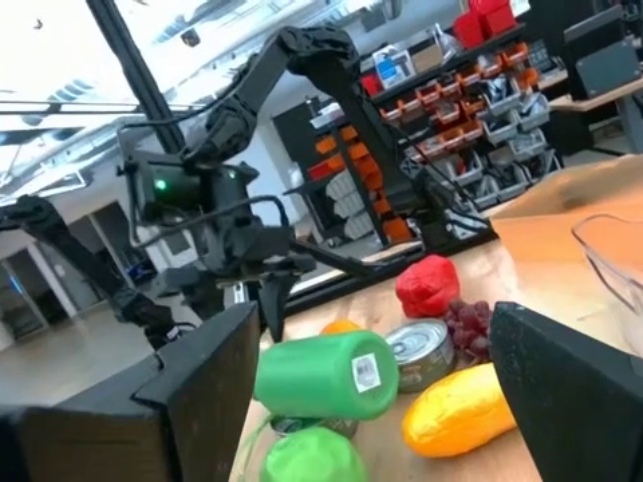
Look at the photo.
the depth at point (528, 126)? 197.7 cm from the camera.
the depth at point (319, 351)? 37.5 cm from the camera.
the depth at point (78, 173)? 464.4 cm from the camera.
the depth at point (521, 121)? 199.2 cm from the camera.
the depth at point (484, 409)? 31.6 cm from the camera.
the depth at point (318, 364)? 36.6 cm from the camera.
